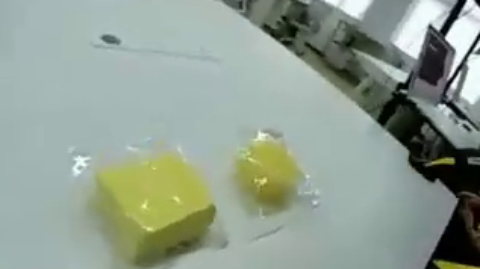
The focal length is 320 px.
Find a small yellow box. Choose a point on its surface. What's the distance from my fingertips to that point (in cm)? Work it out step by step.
Where the fingertips would meet: at (237, 249), depth ≈ 12.4 cm
Small yellow box: at (155, 201), depth ≈ 24.2 cm
Forward = object depth - fingertip depth = 24.2 - 12.4 = 11.8 cm
Right of the fingertips ≈ -6.7 cm
Down from the fingertips ≈ 1.0 cm
Straight-line distance = √(forward² + right² + down²) = √(11.8² + (-6.7)² + 1.0²) = 13.6 cm
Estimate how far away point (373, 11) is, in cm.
464.0
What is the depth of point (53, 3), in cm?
54.5
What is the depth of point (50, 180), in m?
0.249
